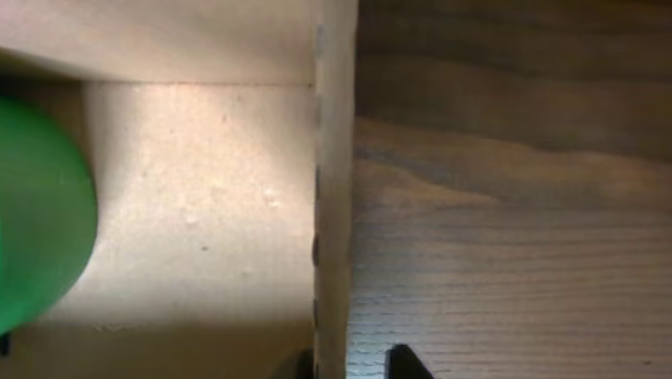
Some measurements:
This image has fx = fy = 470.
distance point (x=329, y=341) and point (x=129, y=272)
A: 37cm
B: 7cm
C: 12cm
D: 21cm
C

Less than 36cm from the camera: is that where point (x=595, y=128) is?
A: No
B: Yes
B

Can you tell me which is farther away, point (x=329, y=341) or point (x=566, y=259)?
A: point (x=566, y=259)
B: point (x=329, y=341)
A

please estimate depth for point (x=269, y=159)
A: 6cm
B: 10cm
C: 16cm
C

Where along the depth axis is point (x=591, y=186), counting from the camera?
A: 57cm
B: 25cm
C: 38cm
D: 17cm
D

